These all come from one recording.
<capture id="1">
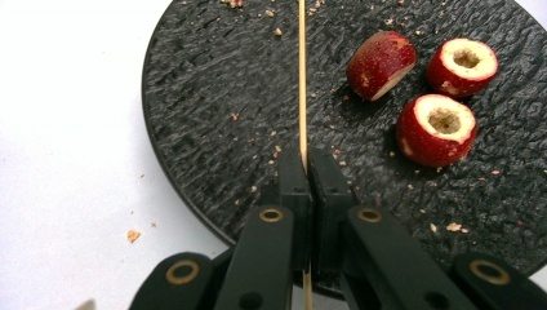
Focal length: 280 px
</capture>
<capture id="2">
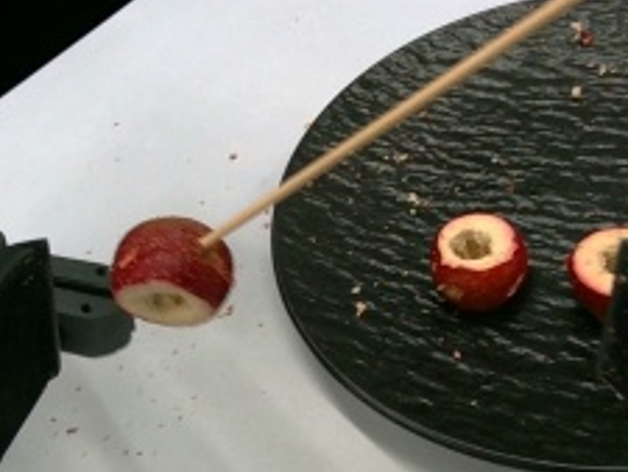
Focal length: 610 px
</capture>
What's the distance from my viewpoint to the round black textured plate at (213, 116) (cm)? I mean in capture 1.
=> That's 12.5 cm.
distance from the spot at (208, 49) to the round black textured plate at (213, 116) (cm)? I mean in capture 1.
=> approx 4.0 cm
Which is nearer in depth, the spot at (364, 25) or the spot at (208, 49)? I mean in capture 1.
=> The spot at (208, 49), I think.
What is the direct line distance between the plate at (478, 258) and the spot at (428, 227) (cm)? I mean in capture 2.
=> Roughly 4.1 cm in a straight line.
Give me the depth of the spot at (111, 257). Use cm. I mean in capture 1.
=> Roughly 11.3 cm from the viewpoint.
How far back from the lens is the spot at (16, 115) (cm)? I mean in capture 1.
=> Around 13.7 cm.
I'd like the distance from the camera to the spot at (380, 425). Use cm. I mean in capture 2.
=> 20.3 cm from the camera.
